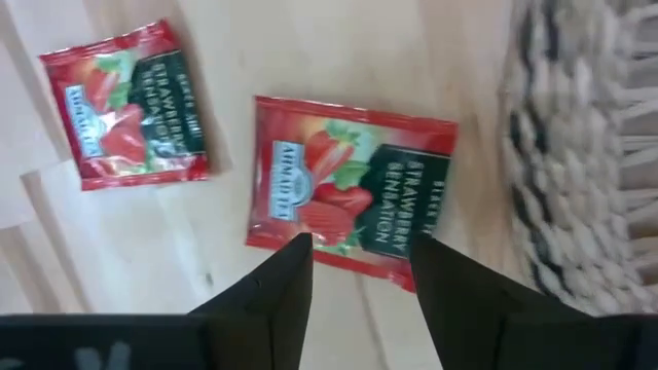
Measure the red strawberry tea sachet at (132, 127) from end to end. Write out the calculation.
True span ~ 6.4 cm
Endpoints: (107, 39), (148, 183)
Span in pixels = sqrt((148 - 107)**2 + (183 - 39)**2) = 150 px
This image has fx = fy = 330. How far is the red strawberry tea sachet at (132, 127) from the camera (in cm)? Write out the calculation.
Distance = focal length * true span / span in pixels = 330 * 6.4 / 150 = 14.1 cm
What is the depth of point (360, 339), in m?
0.149
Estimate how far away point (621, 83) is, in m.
0.096
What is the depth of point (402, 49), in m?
0.114
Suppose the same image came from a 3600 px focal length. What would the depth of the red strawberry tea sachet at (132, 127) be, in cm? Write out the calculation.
Distance = focal length * true span / span in pixels = 3600 * 6.4 / 150 = 153.6 cm
